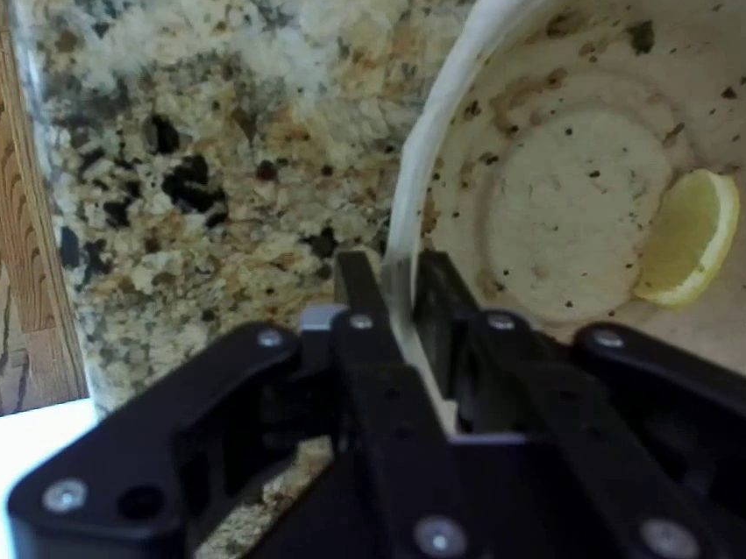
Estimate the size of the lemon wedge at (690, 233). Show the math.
True size ≈ 5.3 cm
Opposite edges: (662, 305), (715, 174)
Size in the image = √((715 - 662)² + (305 - 174)²) = 141 px
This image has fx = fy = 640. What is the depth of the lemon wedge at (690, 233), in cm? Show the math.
Distance from the camera = focal length · true size / size in the image = 640 · 5.3 / 141 = 24.1 cm
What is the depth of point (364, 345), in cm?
12.0
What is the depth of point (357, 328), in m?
0.127
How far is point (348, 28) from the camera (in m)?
0.214
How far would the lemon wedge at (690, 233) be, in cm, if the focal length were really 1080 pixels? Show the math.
Distance from the camera = focal length · true size / size in the image = 1080 · 5.3 / 141 = 40.6 cm
